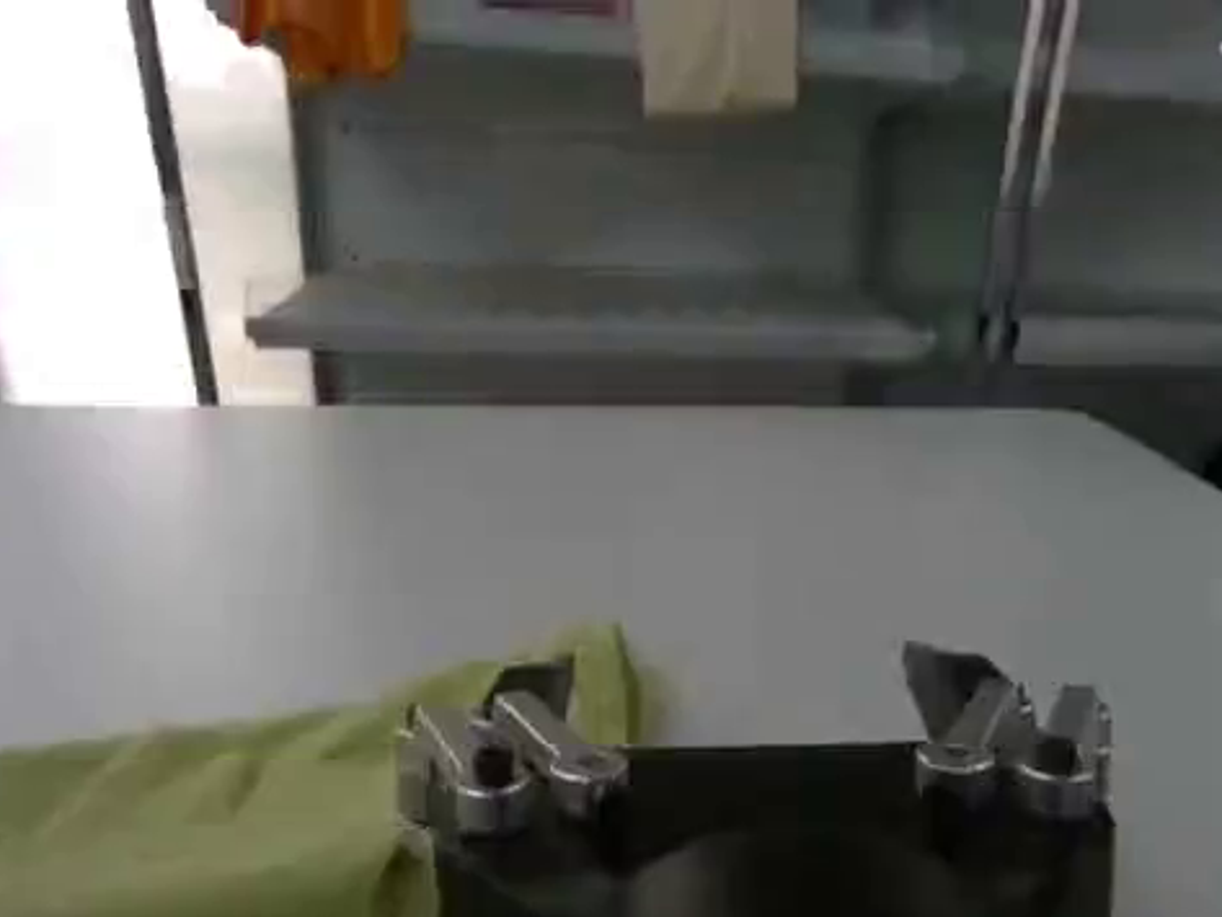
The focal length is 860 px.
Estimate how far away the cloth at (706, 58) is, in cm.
103.4
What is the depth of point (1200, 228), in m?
1.55
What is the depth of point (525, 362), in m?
1.45
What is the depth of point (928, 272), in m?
1.46
